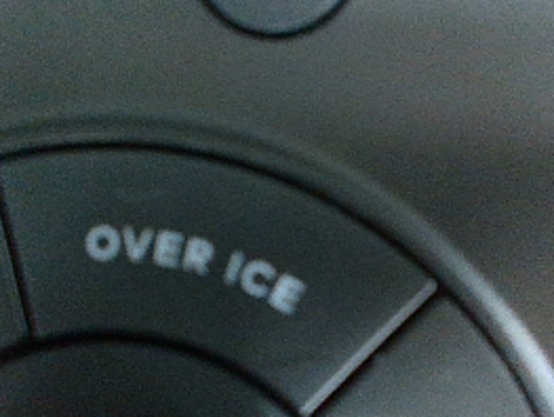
- point (x=382, y=13) distance to camera: 0.045m
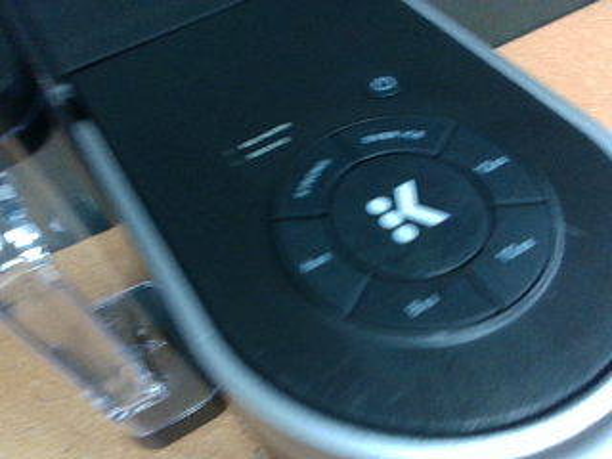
- point (x=48, y=415) distance to camera: 0.443m
